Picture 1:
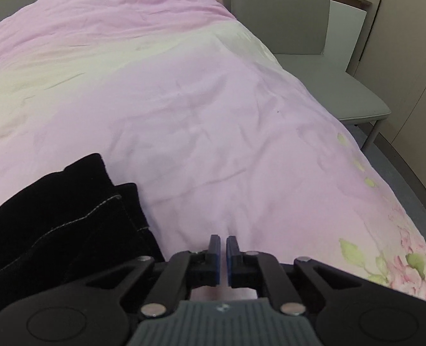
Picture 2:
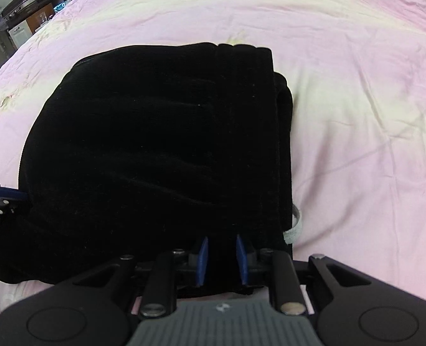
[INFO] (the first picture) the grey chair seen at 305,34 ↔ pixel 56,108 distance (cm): 86.3
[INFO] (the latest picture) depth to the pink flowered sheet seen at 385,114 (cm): 24.1
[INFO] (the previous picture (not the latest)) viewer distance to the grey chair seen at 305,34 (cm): 74.2
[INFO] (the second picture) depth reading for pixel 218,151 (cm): 16.0
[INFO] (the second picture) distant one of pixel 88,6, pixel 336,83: pixel 88,6
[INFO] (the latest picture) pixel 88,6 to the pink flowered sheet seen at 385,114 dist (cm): 112.5
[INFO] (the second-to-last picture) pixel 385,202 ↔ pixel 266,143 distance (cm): 14.7
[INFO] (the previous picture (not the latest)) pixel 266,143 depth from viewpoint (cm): 21.1
